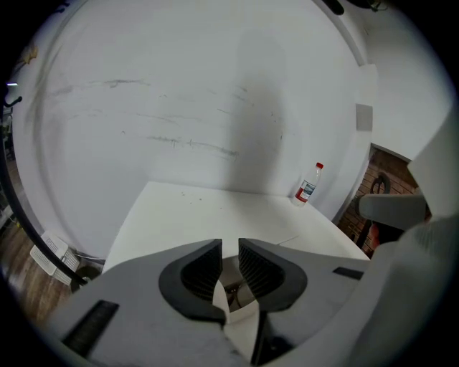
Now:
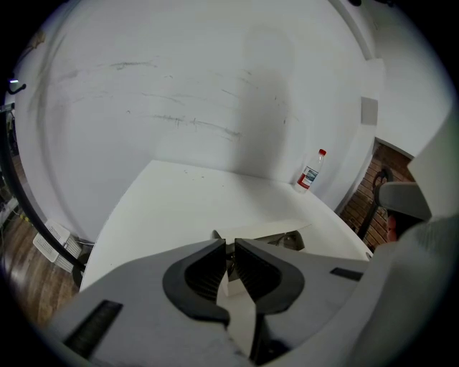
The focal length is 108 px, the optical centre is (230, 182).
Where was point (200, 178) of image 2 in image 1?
[197, 200]
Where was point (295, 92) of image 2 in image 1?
[290, 106]
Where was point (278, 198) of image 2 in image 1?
[276, 215]
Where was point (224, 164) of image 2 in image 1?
[221, 183]
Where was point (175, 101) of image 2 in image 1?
[170, 122]
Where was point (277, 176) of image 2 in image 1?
[274, 191]
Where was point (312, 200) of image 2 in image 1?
[309, 212]
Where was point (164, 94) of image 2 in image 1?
[158, 115]
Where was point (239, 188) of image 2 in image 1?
[237, 209]
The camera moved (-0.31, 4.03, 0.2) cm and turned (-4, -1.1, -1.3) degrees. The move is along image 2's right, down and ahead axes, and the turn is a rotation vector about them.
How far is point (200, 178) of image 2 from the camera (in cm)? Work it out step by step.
In image 1: (197, 200)
Lens distortion: small
With the camera's turn undone = (197, 200) rotated by (4, 1.1, 1.3) degrees = (199, 192)
Disparity in y = 192 - 178 = 14 px
Pixels from centre = 192 - 182 = 10 px
Depth = (focal length * move down - pixels from centre * move ahead) / disparity = (108 * 4.03 - 10 * 0.2) / 14 = (435.24 - 2) / 14 = 433.24 / 14 = 30.9 cm
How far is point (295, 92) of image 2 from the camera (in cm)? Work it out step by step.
In image 1: (290, 106)
Lens distortion: too large to triangulate
Depth ~ 31.7 cm
